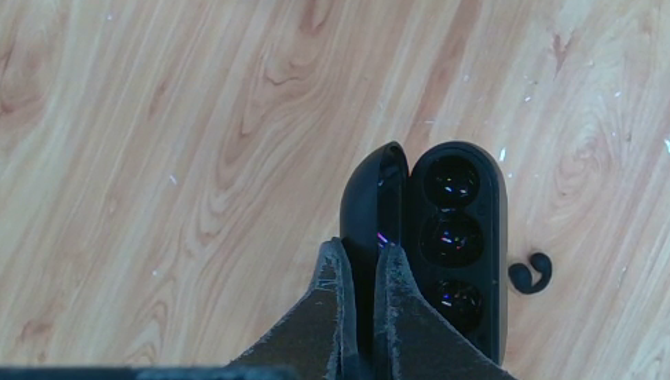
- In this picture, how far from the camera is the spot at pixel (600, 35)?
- 0.358 m.
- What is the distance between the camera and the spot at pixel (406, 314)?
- 0.099 m.
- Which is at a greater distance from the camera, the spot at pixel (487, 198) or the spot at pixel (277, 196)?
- The spot at pixel (277, 196).
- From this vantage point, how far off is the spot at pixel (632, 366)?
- 0.344 m.
